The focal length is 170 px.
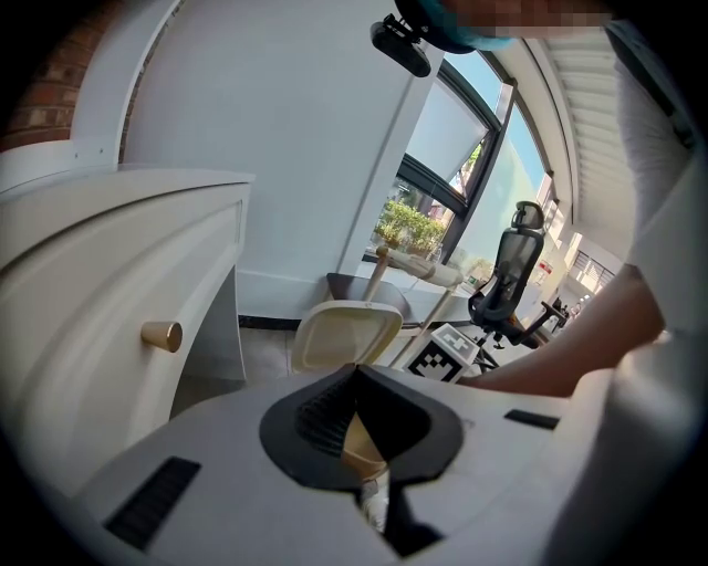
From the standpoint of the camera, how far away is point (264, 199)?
21.74 inches

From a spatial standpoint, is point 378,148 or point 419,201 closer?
point 378,148

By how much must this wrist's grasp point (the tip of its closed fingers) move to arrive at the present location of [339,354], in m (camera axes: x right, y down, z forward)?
(-0.037, 0.097, 0.215)

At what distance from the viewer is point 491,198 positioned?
1.236m

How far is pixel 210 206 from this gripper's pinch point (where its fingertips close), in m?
0.213

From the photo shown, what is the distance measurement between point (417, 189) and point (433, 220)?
0.323 meters

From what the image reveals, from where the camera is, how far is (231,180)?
17.1 centimetres

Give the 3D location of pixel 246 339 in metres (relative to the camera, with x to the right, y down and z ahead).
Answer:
(-0.547, 0.302, 0.746)

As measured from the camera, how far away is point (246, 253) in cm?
63.2

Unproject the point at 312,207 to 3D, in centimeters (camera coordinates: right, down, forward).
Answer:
(-16.1, -29.5, 62.5)

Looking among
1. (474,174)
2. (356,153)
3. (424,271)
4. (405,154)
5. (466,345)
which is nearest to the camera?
(466,345)

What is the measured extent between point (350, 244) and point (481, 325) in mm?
1134

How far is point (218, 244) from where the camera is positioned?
0.190 metres

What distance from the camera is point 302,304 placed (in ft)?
2.795

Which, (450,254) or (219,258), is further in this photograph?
(450,254)

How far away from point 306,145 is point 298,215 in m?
0.267

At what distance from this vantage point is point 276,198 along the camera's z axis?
22.19 inches

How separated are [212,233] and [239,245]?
14.3 cm

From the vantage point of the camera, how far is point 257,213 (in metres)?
0.570

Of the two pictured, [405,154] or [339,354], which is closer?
[339,354]

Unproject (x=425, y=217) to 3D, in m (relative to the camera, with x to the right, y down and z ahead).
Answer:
(0.584, -0.518, 1.241)

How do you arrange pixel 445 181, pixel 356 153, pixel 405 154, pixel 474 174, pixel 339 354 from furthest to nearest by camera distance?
pixel 474 174
pixel 445 181
pixel 405 154
pixel 356 153
pixel 339 354

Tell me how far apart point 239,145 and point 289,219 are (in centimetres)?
33.7

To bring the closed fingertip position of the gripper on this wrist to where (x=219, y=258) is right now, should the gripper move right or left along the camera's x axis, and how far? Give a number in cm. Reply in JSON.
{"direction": "left", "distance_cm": 20.1}

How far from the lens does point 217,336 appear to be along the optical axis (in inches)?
16.24

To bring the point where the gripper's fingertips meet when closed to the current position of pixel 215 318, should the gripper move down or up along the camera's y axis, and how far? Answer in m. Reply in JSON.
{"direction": "down", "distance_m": 0.051}

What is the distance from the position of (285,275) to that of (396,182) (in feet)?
3.050
